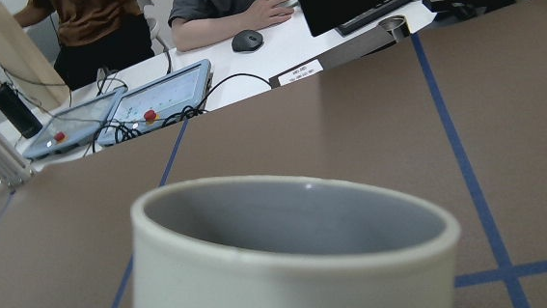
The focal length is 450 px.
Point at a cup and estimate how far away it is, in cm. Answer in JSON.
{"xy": [248, 260], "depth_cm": 8.7}
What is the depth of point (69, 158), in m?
1.183
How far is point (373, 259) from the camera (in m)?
0.090
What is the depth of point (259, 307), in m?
0.088
